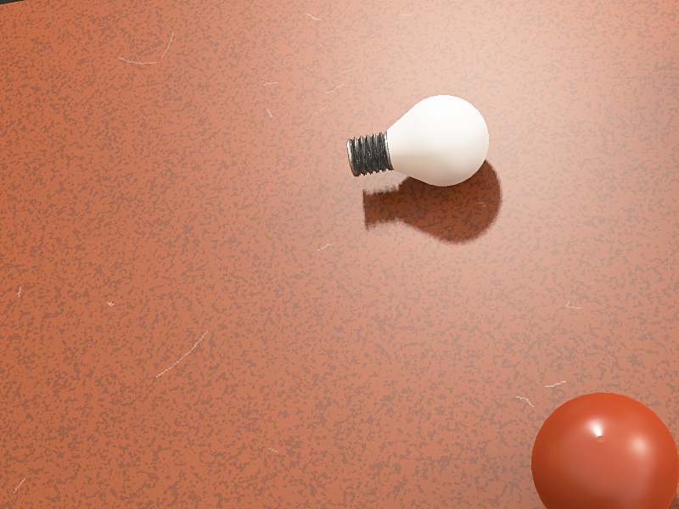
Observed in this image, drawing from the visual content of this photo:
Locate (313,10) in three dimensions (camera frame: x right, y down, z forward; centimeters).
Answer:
(-1.0, -9.5, 46.3)

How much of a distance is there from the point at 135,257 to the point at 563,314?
153 mm

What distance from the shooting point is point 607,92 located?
41.2 centimetres

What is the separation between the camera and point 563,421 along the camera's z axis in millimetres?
319

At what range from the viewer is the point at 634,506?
1.014 feet

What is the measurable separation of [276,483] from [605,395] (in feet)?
0.353

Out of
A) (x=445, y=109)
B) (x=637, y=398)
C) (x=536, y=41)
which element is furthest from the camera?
(x=536, y=41)

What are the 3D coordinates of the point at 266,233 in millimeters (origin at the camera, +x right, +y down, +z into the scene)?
(-26, -7, 416)

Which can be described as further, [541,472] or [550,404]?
[550,404]

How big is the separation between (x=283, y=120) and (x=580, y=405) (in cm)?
17.3

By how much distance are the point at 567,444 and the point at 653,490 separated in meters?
0.025

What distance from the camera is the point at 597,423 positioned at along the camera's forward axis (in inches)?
12.32

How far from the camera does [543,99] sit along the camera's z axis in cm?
41.7

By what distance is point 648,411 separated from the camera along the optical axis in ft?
1.050

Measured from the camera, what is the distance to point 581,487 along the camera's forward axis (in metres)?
0.310

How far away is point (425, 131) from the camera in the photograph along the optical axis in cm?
38.6

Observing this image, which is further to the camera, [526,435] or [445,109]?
[445,109]

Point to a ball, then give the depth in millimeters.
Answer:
(604, 455), 308 millimeters
